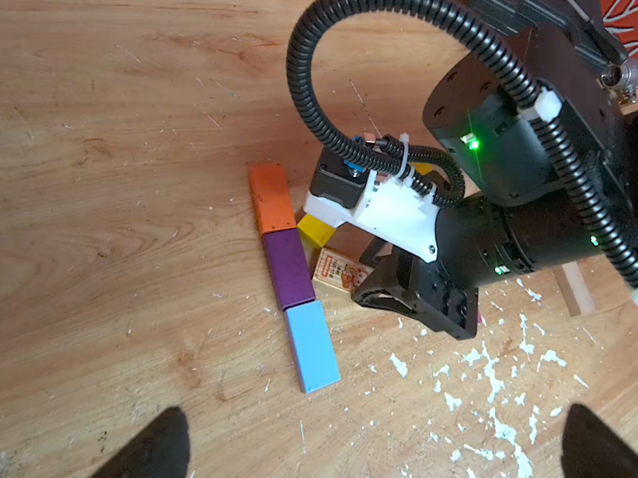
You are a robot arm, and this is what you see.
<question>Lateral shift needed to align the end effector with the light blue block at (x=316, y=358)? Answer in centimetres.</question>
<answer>Left by 4.6 cm</answer>
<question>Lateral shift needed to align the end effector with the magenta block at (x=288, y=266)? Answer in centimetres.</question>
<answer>Left by 7.2 cm</answer>
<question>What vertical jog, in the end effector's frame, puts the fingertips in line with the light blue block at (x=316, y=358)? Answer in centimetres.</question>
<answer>Down by 15.0 cm</answer>
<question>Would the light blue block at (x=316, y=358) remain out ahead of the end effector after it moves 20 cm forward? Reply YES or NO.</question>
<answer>NO</answer>
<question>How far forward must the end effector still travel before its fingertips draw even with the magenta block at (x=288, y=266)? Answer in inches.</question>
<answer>About 8.2 in</answer>
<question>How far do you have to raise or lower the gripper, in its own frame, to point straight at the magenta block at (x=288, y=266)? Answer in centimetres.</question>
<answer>Down by 10.4 cm</answer>
